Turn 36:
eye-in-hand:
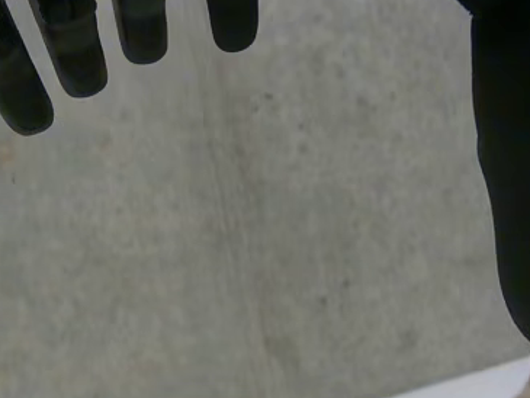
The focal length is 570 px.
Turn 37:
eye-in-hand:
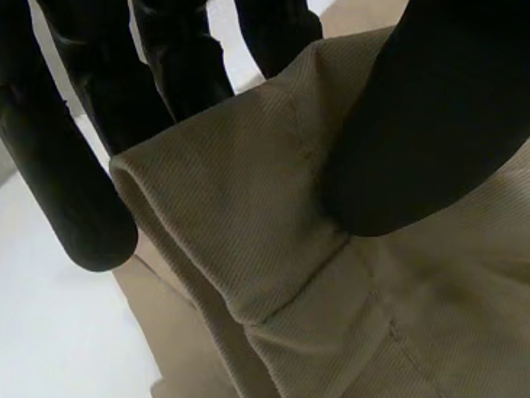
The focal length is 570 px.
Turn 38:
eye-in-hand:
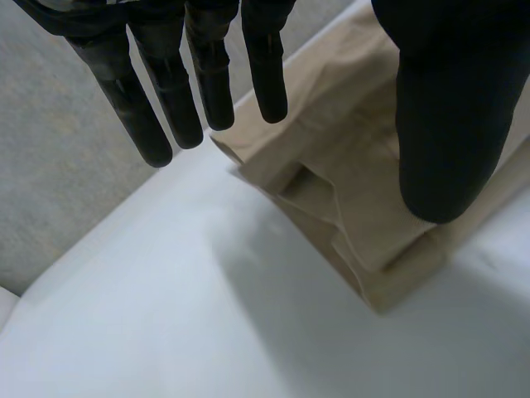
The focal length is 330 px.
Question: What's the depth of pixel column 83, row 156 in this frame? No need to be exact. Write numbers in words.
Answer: twenty inches

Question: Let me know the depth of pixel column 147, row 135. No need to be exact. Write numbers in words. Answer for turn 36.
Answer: twenty-seven inches

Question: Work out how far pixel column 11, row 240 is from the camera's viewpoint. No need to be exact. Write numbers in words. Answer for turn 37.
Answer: twenty-one inches

